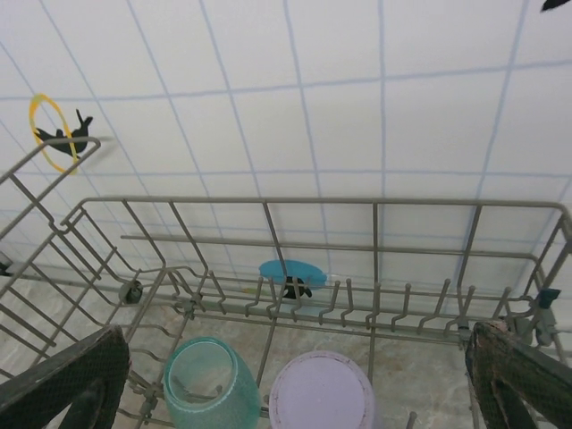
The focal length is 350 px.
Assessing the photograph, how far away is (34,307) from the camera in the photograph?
1.184 feet

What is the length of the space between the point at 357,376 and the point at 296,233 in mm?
206

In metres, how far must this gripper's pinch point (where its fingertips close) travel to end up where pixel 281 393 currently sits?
0.13

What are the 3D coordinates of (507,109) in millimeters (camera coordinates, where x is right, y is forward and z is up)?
(154, 245, 75)

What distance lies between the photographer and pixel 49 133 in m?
0.38

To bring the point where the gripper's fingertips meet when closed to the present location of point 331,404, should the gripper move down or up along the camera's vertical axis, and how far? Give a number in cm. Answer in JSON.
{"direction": "down", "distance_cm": 7.1}

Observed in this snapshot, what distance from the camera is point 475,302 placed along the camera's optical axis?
37.5cm

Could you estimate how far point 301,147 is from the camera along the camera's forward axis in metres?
0.31

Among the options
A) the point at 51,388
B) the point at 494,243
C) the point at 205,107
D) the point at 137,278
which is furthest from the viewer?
the point at 137,278

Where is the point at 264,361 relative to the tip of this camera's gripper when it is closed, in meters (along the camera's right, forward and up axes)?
(-0.031, 0.302, -0.132)

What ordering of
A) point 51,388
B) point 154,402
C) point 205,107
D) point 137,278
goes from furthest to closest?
point 137,278, point 154,402, point 205,107, point 51,388

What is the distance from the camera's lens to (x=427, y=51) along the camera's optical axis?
23.3 centimetres

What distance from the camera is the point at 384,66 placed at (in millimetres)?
247

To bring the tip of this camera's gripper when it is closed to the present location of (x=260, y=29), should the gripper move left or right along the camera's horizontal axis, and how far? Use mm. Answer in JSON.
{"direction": "left", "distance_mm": 23}

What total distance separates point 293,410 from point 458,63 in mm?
243

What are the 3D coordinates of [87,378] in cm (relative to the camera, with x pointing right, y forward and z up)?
(-4.5, 7.8, -3.7)

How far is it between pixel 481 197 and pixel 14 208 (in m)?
0.61

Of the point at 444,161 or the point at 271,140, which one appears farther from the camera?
the point at 271,140

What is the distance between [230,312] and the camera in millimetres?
457

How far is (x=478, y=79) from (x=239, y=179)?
22.5 cm

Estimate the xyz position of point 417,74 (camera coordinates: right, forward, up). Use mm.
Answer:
(90, 245, 99)

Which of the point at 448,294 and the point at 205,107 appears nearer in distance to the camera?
the point at 205,107

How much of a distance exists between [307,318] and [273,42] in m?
0.31

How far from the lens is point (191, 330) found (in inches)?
17.64

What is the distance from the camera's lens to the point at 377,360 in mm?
376

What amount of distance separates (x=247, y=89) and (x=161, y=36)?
0.254 feet

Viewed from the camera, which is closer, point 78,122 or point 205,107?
point 205,107
